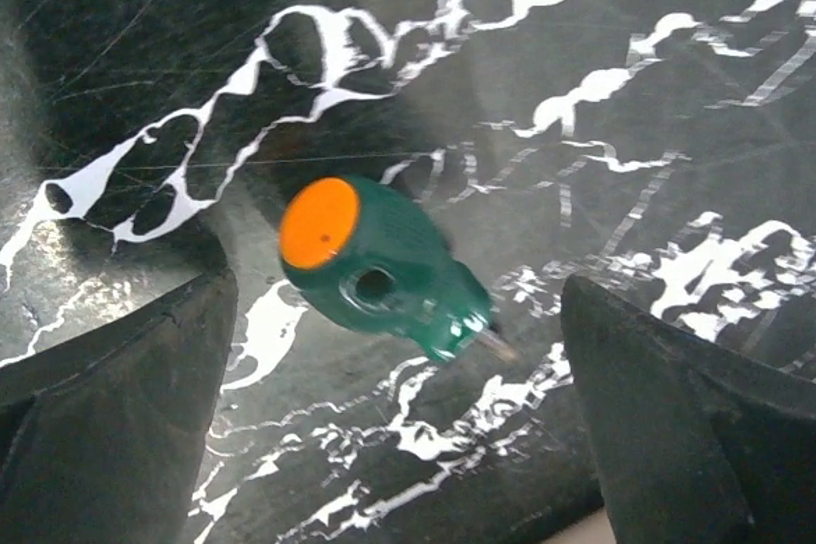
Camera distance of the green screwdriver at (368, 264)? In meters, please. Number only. 0.128
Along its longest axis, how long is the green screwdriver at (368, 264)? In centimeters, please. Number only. 5.6
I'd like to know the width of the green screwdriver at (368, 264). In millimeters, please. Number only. 29
